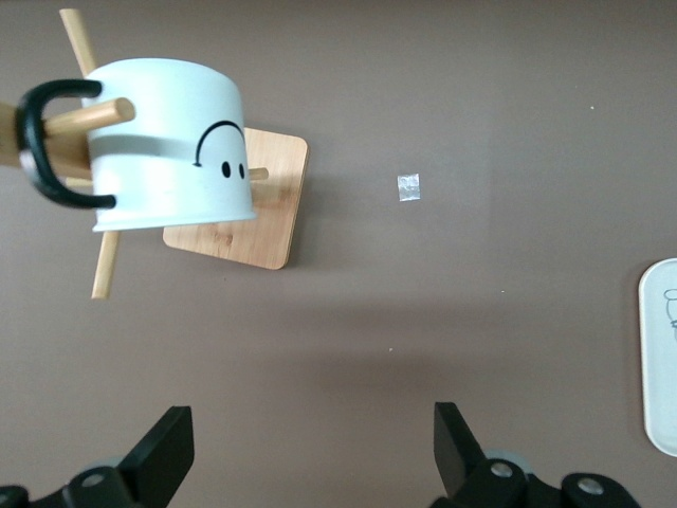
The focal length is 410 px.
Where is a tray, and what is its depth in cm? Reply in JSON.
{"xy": [661, 361], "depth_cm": 45.0}
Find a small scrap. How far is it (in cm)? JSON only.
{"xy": [409, 187], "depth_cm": 47.8}
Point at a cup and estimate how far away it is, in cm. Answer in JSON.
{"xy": [170, 143], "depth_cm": 21.3}
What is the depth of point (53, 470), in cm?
56.2
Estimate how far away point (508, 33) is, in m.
0.455
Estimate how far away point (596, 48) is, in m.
0.444
